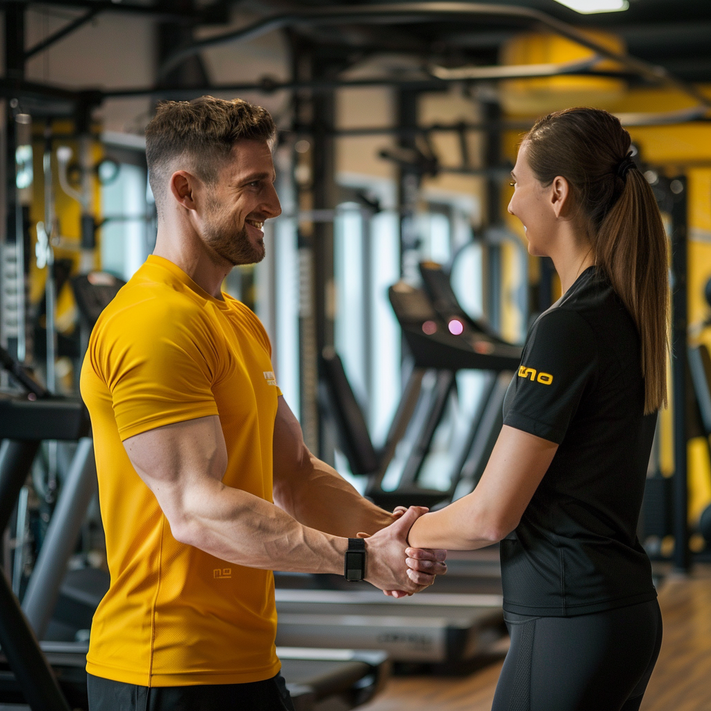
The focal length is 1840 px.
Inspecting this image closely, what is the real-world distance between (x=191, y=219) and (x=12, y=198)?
5.16 meters

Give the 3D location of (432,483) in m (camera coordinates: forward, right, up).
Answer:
(17.03, 0.71, -1.18)

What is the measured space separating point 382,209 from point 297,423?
708 centimetres

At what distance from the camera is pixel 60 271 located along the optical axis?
8910 mm

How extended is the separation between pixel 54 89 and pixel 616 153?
5789mm

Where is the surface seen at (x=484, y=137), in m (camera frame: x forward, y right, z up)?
(18.33, 1.29, 2.17)

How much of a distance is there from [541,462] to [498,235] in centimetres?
1029

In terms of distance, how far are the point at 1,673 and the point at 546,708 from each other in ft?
11.6

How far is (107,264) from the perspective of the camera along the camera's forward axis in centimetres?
1108

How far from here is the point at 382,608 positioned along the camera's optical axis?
8.48 m

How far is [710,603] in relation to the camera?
32.5 ft

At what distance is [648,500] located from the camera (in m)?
11.7

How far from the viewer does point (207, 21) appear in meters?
9.74

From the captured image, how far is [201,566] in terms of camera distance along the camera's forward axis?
2.78 m

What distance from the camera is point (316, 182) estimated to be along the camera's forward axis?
1319 cm

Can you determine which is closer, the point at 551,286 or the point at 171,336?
the point at 171,336

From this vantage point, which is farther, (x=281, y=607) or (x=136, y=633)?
(x=281, y=607)

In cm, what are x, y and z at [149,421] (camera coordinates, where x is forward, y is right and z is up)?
(263, -29, -9)

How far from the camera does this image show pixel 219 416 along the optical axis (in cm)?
281

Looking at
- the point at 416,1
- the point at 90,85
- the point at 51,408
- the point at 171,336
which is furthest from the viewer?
the point at 416,1

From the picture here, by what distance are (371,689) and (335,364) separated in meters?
3.98

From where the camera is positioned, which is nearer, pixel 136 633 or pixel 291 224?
pixel 136 633

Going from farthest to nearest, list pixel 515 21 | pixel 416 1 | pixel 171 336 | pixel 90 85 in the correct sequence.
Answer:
pixel 416 1 → pixel 90 85 → pixel 515 21 → pixel 171 336
